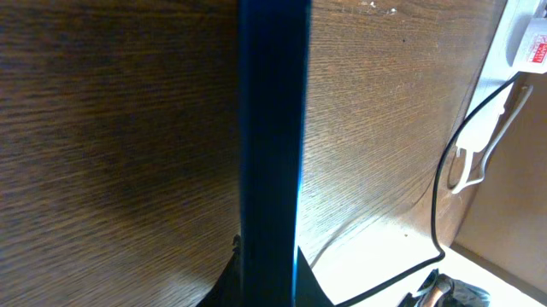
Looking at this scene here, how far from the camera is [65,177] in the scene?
74mm

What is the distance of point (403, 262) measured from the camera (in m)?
0.391

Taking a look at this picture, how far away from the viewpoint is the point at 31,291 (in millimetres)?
78

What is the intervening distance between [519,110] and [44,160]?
0.753 metres

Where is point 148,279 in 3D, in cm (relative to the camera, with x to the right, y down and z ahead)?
(-4.7, 4.7, 10.4)

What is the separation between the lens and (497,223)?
2.219ft

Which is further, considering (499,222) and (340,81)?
(499,222)

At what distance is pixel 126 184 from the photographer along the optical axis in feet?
0.279

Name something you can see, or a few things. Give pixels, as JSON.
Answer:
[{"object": "dark blue bar", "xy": [273, 146]}]

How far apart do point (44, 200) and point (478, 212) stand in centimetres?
86.8

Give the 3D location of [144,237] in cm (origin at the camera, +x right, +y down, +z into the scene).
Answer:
(-4.5, 2.9, 9.6)

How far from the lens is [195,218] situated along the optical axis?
10.8cm

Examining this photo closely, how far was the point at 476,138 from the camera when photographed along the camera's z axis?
13.08 inches

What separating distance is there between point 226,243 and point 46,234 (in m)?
0.067

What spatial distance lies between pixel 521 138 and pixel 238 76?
0.752 metres

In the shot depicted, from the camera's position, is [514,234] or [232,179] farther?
[514,234]

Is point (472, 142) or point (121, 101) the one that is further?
point (472, 142)

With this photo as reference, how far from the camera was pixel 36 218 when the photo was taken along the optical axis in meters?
0.073
